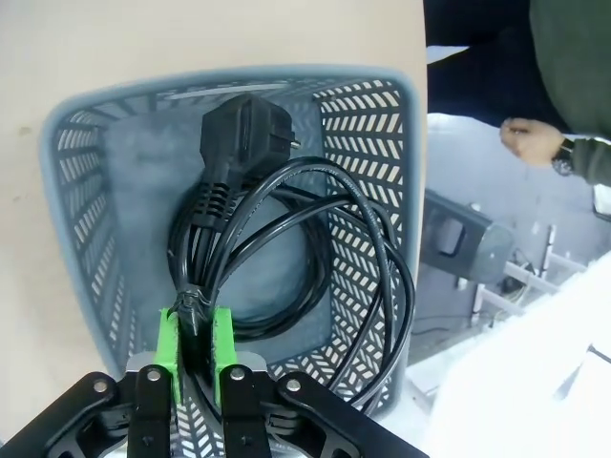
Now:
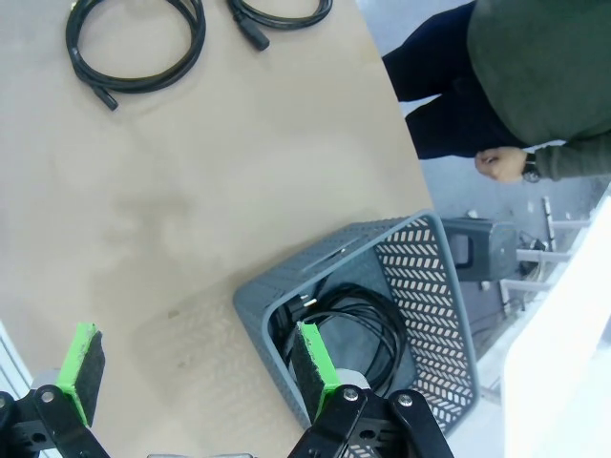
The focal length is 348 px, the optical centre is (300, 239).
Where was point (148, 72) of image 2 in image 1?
out of view
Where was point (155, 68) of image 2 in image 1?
out of view
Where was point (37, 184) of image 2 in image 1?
out of view
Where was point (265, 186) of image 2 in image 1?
[138, 0]
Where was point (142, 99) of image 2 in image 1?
out of view
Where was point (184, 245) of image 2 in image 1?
[53, 59]
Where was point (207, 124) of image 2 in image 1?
out of view
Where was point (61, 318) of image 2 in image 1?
out of view
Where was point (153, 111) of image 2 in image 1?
out of view
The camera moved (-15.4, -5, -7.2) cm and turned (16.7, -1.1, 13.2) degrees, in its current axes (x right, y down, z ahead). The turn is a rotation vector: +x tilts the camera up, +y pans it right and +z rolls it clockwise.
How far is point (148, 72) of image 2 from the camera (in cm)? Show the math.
In image 1: out of view, so can't triangulate
Estimated depth: about 38.5 cm
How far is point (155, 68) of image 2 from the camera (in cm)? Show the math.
In image 1: out of view, so can't triangulate
Estimated depth: about 38.6 cm
